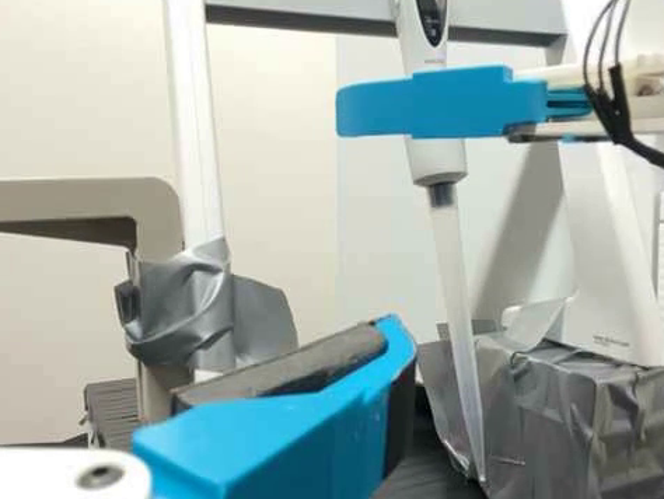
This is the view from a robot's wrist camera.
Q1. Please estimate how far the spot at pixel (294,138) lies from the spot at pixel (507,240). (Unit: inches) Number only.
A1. 22.8

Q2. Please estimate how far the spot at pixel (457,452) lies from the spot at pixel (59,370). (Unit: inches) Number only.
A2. 27.6

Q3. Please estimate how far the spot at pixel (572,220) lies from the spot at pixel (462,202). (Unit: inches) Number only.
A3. 5.5

